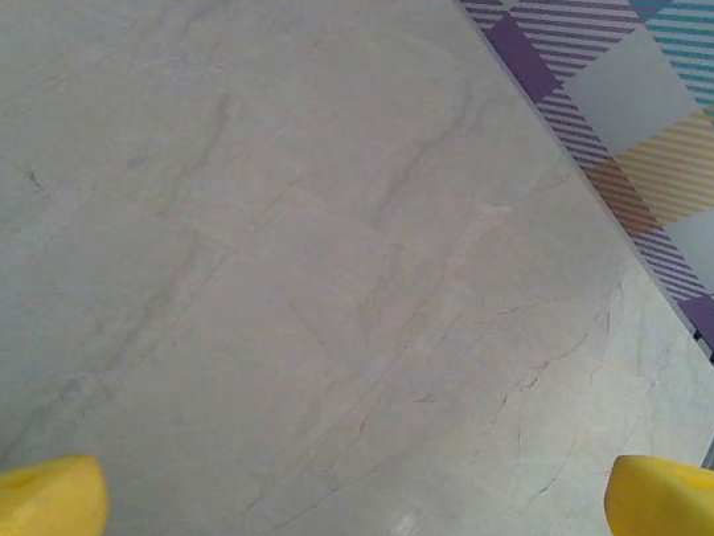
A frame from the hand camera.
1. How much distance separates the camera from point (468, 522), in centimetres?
32.5
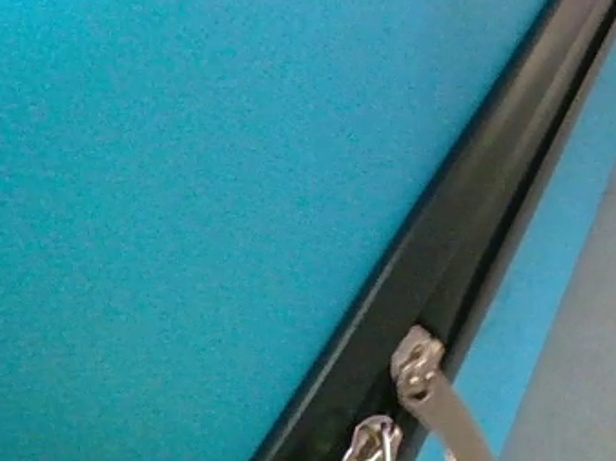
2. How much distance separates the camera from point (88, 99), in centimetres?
7.6
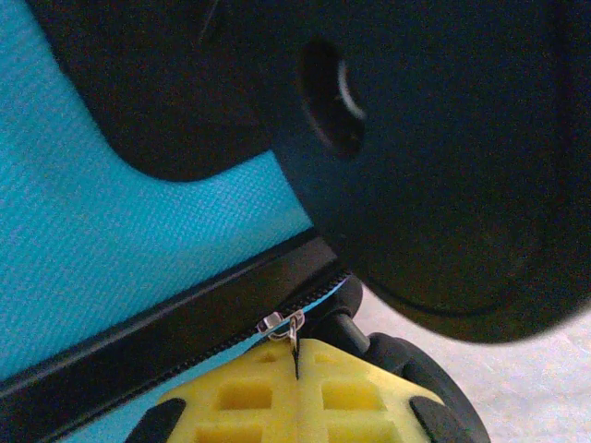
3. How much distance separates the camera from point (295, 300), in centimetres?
9.3
